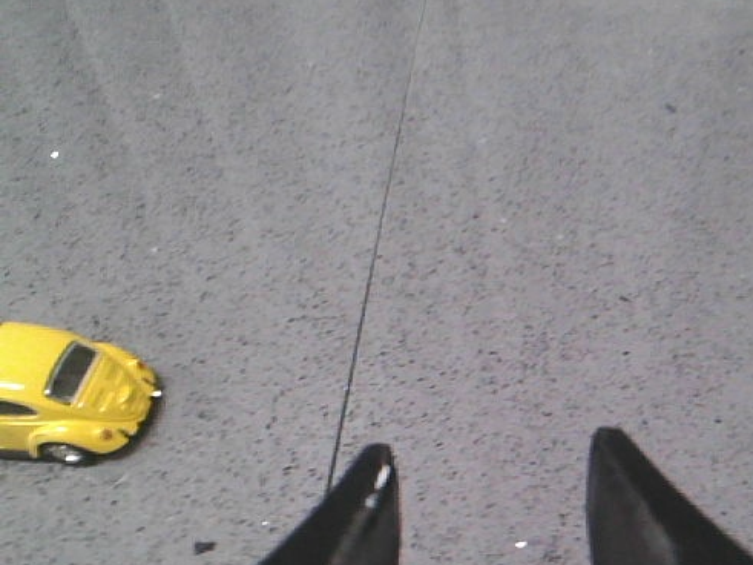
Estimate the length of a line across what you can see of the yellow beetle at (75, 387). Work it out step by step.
Real size: about 4.7 cm
Edge pixels: (65, 462), (83, 339)
Apparent size = sqrt((83 - 65)^2 + (462 - 339)^2) = 124 px
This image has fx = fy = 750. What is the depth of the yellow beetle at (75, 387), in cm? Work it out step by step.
Depth = focal length * real size / apparent size = 750 * 4.7 / 124 = 28.4 cm
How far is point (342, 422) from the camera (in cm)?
30.9
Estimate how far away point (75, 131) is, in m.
0.446
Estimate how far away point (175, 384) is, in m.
0.321
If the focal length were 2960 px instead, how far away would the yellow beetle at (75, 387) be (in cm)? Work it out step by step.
Depth = focal length * real size / apparent size = 2960 * 4.7 / 124 = 112.2 cm
